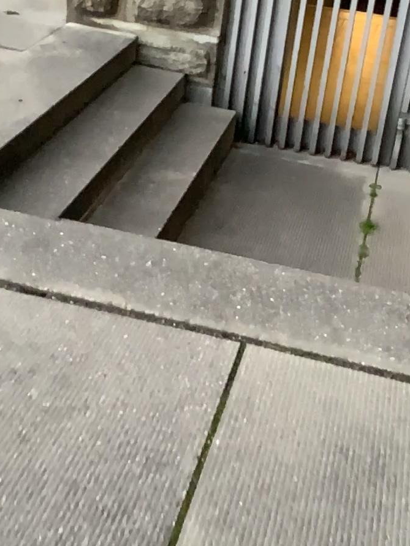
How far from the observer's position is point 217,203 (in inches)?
180

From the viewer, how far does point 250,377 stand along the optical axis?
253 centimetres

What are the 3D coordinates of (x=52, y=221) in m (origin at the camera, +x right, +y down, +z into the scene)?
(-0.49, -0.16, 3.11)

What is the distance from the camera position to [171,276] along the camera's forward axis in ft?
9.42

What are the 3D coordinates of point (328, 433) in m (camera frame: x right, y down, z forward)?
(0.29, 0.37, 2.36)

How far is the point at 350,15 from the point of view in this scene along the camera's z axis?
4.86 metres

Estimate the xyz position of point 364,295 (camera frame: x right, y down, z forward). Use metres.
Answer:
(0.47, 0.06, 2.93)

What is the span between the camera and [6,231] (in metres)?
2.99

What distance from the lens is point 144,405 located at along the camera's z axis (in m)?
2.38

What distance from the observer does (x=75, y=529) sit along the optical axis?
6.54 ft

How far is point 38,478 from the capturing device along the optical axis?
2.11 meters

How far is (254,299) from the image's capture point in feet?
9.30
